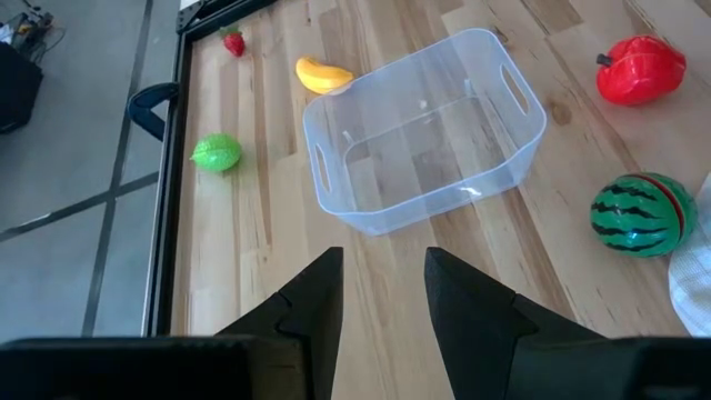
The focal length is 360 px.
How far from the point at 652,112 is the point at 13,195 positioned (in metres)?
3.324

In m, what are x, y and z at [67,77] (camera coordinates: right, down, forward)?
(-2.369, -1.027, 2.893)

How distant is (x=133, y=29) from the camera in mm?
2841

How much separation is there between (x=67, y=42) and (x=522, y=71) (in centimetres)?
415.7

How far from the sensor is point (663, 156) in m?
0.301

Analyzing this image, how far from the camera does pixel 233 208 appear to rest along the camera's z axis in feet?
1.443

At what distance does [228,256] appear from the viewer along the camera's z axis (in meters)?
0.412

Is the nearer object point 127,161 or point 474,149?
point 474,149

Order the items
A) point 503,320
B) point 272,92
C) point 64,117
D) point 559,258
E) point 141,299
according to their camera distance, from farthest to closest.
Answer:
point 64,117, point 141,299, point 272,92, point 559,258, point 503,320

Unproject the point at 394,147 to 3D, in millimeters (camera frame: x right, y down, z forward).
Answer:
(40, -62, 401)

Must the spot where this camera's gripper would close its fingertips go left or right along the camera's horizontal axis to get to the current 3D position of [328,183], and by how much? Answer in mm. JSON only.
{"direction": "left", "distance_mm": 45}

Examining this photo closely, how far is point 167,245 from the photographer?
44.2 centimetres

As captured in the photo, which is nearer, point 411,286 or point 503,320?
point 503,320

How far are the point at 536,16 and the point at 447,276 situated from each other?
1.444 ft

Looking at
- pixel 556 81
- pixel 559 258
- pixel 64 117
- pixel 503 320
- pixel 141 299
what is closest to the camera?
pixel 503 320

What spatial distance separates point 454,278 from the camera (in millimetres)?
83

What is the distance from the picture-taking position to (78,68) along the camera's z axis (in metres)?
2.891

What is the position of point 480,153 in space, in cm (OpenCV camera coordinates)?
(12.3, -5.0, 36.2)

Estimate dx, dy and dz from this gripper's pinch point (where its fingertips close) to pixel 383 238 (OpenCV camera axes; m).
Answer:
(0.015, 0.016, 0.249)

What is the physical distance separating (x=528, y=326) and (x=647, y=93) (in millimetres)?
348

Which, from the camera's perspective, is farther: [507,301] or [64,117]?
[64,117]

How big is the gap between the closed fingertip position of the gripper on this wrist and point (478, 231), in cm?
24.1

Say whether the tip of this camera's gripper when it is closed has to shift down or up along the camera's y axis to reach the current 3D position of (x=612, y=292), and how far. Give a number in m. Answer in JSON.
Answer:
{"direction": "down", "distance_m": 0.050}

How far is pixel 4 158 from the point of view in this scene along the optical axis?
2663 millimetres

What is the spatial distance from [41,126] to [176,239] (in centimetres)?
317.4

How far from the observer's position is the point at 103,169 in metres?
2.186

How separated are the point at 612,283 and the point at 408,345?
16.8cm
